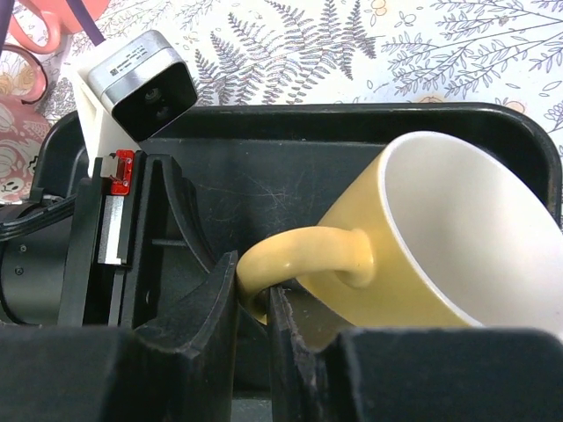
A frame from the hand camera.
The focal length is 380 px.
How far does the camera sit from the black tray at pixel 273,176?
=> about 25 cm
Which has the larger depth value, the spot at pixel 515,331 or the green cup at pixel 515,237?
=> This image doesn't seem to have a green cup in it.
